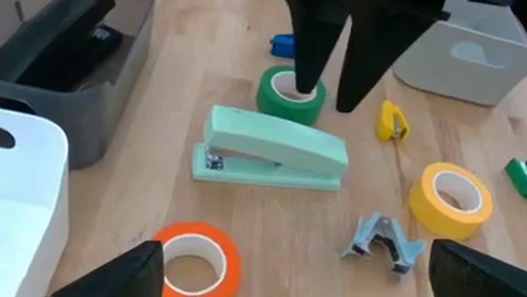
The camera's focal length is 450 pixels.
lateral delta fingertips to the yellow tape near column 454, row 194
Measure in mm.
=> 157mm to the right
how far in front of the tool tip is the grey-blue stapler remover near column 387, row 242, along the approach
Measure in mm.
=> 196mm
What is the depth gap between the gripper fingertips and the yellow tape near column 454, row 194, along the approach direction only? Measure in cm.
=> 25.0cm
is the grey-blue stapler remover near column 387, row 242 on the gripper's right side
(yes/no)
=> yes
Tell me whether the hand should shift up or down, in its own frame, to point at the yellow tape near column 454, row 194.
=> down
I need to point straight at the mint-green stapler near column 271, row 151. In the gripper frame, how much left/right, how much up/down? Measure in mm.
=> 2mm to the right and 41mm down
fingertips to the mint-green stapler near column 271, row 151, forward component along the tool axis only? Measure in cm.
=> 22.2cm
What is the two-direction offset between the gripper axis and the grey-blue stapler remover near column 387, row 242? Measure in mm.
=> 87mm to the right and 102mm down
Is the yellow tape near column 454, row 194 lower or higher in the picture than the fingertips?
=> higher
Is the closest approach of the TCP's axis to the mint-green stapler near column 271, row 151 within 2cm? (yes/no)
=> no
